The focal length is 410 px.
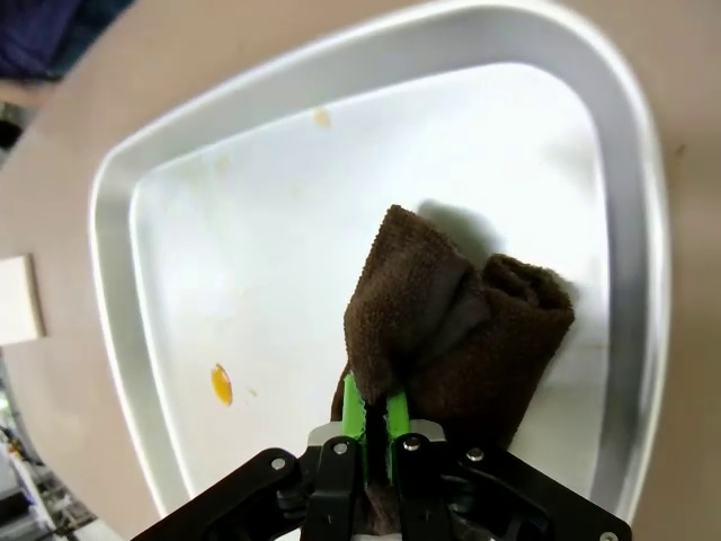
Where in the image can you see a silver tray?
[225,259]

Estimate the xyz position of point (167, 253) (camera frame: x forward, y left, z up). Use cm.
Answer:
(22.4, 11.7, 1.6)

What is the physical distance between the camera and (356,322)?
0.406ft

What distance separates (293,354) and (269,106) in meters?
0.111

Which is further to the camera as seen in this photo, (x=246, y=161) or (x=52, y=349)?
(x=52, y=349)

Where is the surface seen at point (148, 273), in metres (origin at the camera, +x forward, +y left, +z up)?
(0.239, 0.139, 0.004)

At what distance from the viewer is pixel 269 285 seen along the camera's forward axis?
187 millimetres

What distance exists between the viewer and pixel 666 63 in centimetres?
9.1

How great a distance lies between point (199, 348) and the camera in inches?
8.80

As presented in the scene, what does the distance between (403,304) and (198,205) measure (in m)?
0.137

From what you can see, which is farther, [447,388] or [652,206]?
[447,388]

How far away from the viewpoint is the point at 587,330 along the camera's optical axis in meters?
0.123

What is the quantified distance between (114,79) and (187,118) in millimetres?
139

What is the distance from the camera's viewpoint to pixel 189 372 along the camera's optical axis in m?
0.234

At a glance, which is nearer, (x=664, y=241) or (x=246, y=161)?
(x=664, y=241)

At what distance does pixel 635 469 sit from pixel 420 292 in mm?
93

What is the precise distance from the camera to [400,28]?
0.364 feet

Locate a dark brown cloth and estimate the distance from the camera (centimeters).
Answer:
[462, 328], 12.1 centimeters

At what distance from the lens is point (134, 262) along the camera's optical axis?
0.243 metres
